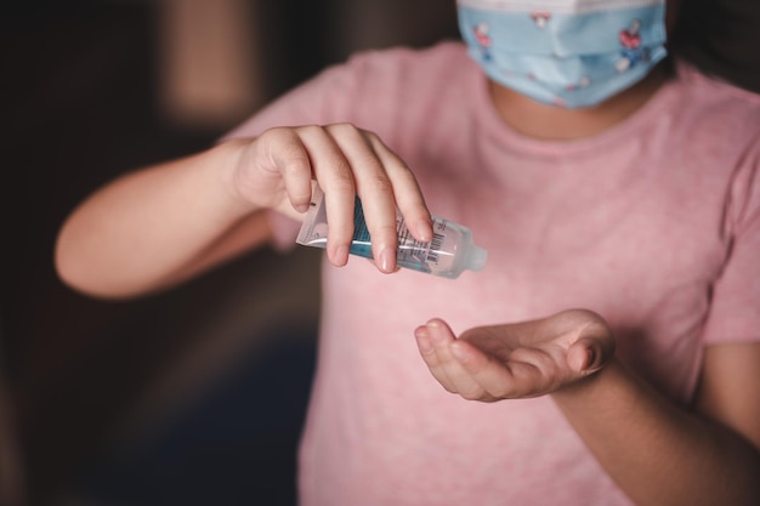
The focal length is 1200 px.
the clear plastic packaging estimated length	4.4 in
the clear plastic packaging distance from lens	28.9 in
